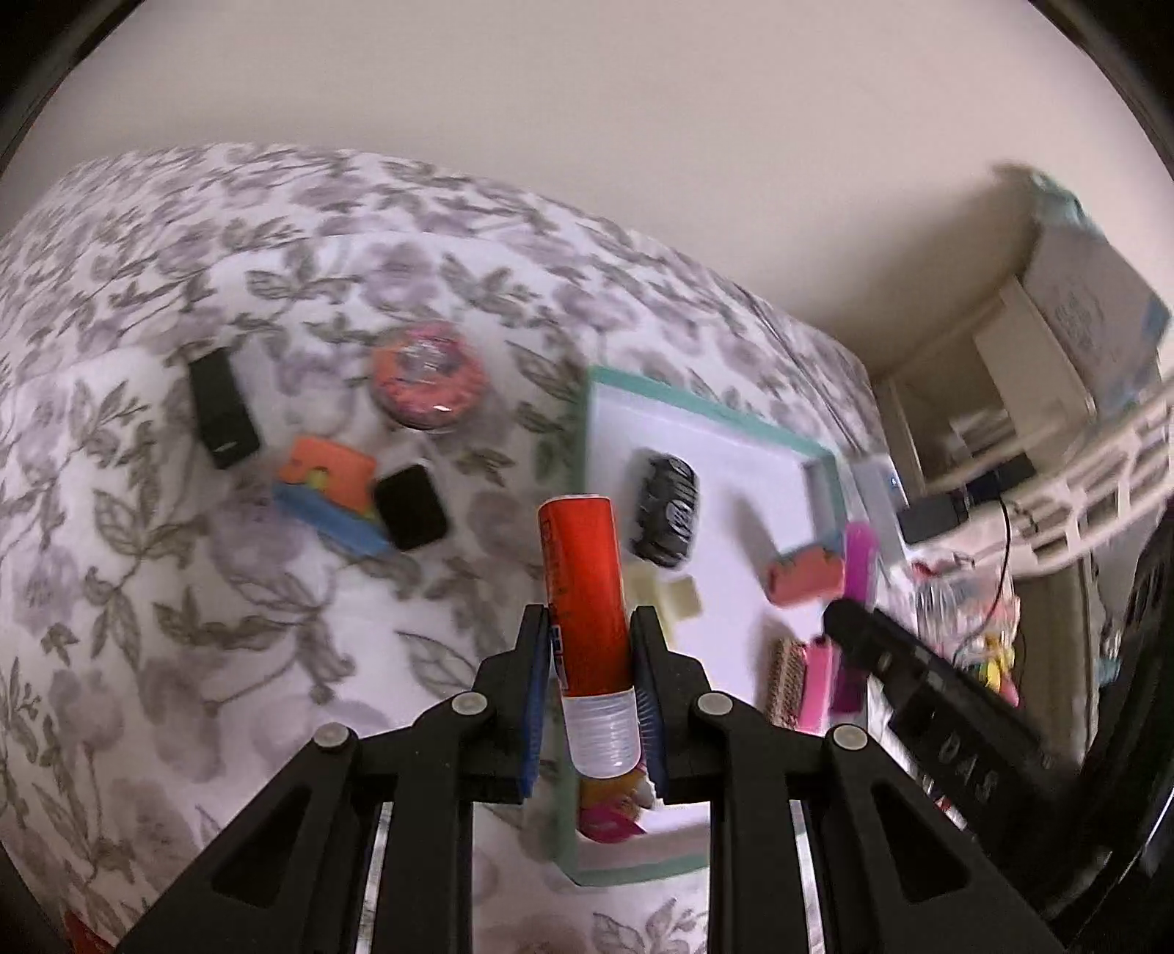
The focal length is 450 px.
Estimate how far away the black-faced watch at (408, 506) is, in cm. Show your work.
Real size ≈ 3.6 cm
Edges: (394, 472), (426, 546)
Size in pixels = √((426 - 394)² + (546 - 472)²) = 81 px
Distance = focal length × real size / size in pixels = 450 × 3.6 / 81 = 20.0 cm
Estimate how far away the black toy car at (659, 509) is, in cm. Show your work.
Real size ≈ 3.6 cm
Edges: (637, 506), (697, 516)
Size in pixels = √((697 - 637)² + (516 - 506)²) = 61 px
Distance = focal length × real size / size in pixels = 450 × 3.6 / 61 = 26.6 cm
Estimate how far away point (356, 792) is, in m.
0.061
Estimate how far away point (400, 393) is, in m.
0.218
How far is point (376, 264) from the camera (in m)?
0.273
